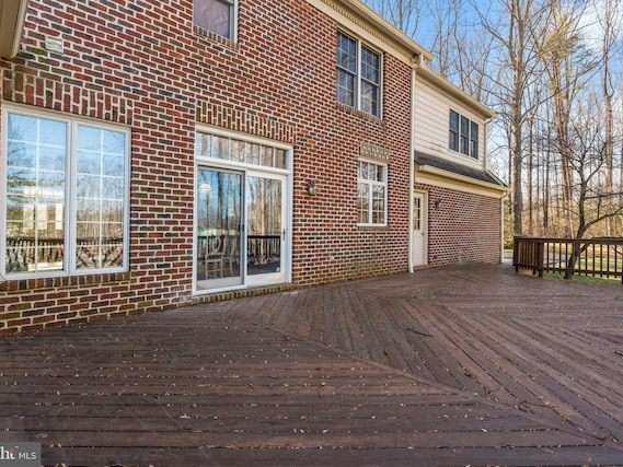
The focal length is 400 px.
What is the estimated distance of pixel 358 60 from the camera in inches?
309

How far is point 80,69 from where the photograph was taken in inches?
161

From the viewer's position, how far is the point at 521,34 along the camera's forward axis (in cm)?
1525

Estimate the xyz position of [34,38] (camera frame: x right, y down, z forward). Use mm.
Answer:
(-2593, -1825, 3764)

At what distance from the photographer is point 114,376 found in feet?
8.78

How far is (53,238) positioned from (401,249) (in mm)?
6769

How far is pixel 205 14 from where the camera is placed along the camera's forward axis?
5.30 meters

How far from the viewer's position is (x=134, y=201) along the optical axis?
4.50 metres

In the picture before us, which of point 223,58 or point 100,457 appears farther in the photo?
point 223,58

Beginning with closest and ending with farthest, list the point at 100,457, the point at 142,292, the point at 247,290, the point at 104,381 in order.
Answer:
the point at 100,457 < the point at 104,381 < the point at 142,292 < the point at 247,290

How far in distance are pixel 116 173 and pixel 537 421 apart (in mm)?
4409

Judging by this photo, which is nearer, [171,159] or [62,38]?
[62,38]

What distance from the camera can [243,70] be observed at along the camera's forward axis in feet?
18.4

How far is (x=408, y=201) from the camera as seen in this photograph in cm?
909

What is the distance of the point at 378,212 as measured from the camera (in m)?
8.39

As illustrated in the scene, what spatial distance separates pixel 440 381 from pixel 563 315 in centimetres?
292

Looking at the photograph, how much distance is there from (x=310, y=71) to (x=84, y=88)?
3.70m

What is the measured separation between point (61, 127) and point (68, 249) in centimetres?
124

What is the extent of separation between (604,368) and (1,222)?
5.16 meters

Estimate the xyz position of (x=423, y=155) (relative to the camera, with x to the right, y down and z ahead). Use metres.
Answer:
(2.80, -1.95, 9.99)

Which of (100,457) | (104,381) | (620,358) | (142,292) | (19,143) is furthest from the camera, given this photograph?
(142,292)

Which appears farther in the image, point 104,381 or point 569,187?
point 569,187

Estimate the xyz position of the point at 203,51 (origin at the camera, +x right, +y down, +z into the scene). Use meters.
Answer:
(-1.39, -2.33, 5.14)
